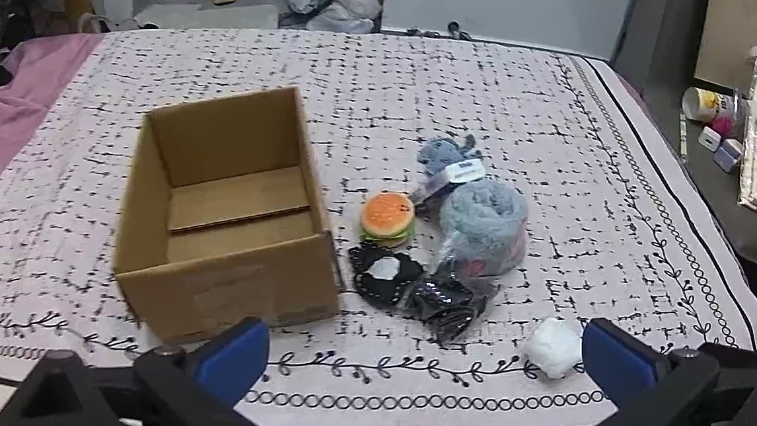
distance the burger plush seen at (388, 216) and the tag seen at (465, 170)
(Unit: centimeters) 8.3
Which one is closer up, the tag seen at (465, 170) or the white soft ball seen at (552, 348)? white soft ball
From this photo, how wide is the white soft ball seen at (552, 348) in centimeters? 4.5
